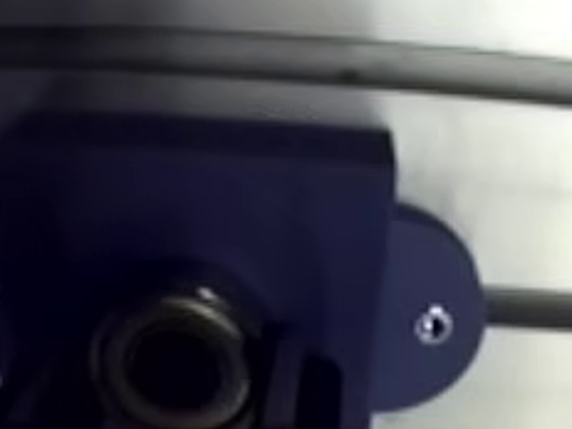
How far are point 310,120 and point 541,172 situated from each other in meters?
0.048

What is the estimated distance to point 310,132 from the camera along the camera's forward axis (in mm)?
181

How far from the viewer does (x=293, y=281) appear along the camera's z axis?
0.568ft

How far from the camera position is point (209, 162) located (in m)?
0.167

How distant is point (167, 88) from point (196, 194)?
3.0 centimetres

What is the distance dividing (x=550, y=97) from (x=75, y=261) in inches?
3.91

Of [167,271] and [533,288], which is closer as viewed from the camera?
[167,271]

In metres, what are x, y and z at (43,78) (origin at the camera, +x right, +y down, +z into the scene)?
(-0.050, -0.028, 0.189)

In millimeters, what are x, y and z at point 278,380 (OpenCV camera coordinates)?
(-1, 28, 161)

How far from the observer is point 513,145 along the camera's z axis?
188 mm

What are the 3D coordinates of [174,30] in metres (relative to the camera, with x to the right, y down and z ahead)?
(-0.022, -0.037, 0.187)

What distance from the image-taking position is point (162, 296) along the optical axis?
0.550 feet

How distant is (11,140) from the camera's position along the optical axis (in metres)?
0.171

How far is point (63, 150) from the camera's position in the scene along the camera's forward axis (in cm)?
16.8

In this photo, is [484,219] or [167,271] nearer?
[167,271]

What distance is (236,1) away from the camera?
7.11 inches

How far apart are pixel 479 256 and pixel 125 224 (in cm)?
7.4

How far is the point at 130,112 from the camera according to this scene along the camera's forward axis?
189 millimetres

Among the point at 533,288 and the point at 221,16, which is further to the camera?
the point at 533,288

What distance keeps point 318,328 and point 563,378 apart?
0.065 meters
